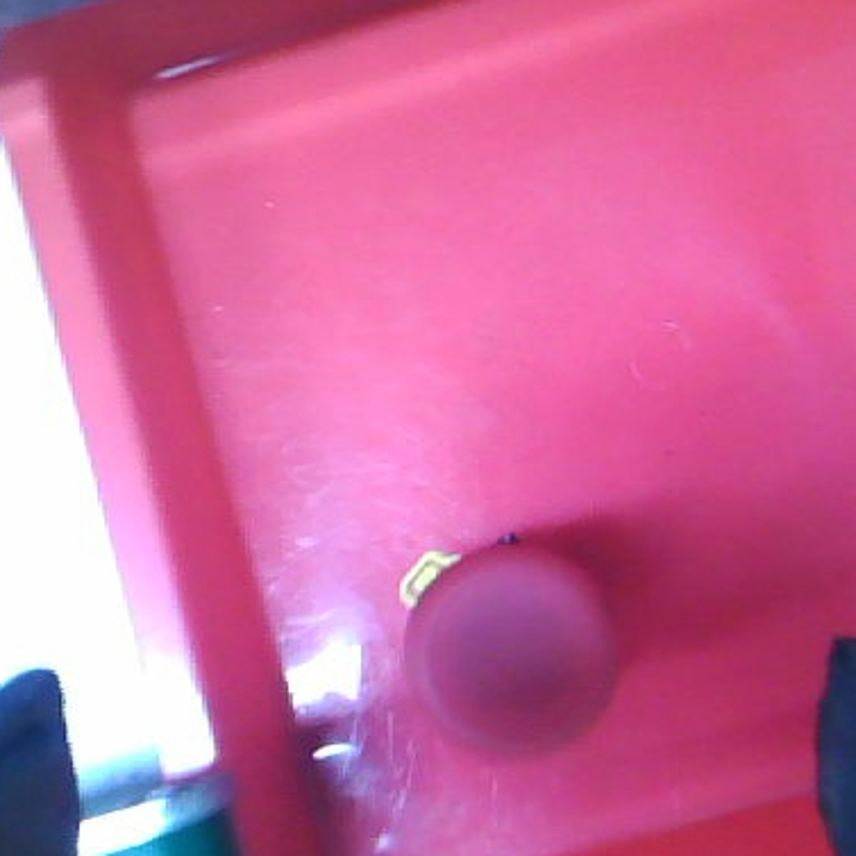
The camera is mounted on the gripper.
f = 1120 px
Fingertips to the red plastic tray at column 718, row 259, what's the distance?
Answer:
around 18.8 centimeters
